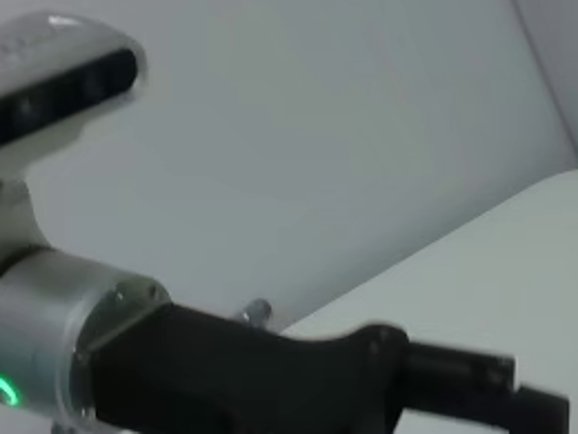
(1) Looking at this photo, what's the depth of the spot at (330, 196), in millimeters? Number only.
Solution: 907
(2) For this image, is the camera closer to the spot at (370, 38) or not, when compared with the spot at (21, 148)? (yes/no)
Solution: No
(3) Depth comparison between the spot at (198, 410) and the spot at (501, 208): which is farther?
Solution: spot at (501, 208)
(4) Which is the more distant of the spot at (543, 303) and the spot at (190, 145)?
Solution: spot at (190, 145)
